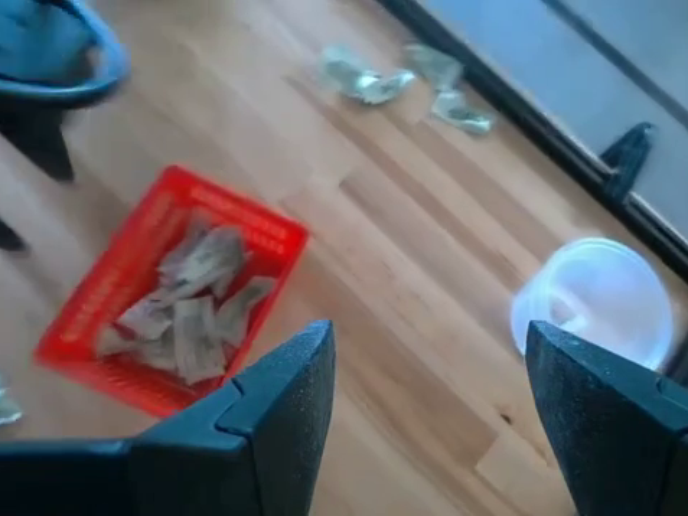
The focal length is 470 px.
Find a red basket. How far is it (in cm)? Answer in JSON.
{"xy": [120, 278], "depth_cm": 32.7}
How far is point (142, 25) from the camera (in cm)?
42.5
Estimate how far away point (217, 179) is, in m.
0.397
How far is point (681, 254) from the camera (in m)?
0.459
